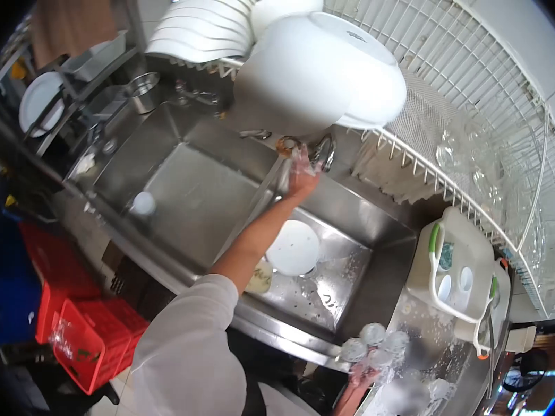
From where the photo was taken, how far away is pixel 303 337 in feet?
1.86

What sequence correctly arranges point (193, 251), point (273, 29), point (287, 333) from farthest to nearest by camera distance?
point (193, 251), point (287, 333), point (273, 29)

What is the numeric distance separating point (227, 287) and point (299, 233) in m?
0.74

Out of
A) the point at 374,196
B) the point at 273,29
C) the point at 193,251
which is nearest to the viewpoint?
the point at 273,29

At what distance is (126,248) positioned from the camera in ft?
1.89

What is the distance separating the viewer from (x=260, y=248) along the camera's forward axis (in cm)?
43.6

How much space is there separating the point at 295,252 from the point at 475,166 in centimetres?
83.6

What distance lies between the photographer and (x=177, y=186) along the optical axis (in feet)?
3.17

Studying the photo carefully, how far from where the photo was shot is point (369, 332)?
41.4 centimetres

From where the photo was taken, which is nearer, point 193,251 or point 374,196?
point 374,196

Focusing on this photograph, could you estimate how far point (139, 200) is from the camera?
91.9 centimetres

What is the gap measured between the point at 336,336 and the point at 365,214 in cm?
66.2

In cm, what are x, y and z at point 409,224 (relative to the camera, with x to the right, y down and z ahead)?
(52.8, 6.3, 73.7)

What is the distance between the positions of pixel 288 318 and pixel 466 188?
893mm

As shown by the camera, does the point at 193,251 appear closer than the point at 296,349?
No

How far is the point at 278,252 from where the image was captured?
98.6 cm

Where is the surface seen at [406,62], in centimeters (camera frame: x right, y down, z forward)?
(31.8, -37.1, 36.7)

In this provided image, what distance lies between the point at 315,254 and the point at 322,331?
0.39m

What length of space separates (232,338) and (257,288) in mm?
431

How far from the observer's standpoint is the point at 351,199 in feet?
3.56

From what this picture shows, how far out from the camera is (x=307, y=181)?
606mm

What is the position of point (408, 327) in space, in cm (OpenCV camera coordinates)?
(49.5, 45.6, 60.3)
